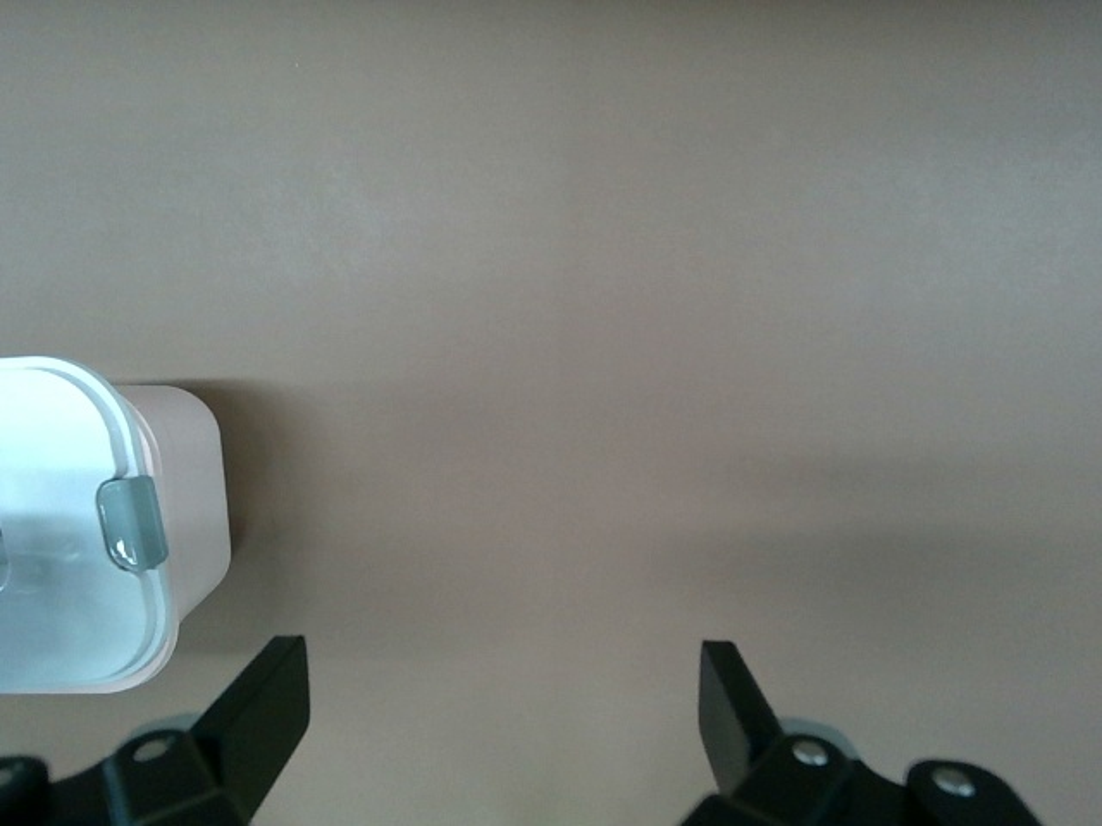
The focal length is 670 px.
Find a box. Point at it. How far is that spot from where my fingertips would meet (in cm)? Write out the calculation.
Where the fingertips would meet: pixel (511, 658), depth ≈ 16.4 cm
Box: pixel (179, 498), depth ≈ 49.8 cm
Ahead = object depth − fingertip depth = 49.8 − 16.4 = 33.4 cm
Right of the fingertips ≈ -27.2 cm
Down from the fingertips ≈ 0.2 cm
Distance = √(ahead² + right² + down²) = √(33.4² + (-27.2)² + 0.2²) = 43.1 cm
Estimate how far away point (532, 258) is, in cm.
56.4
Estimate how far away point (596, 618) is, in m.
0.61
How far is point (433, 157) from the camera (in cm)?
55.5
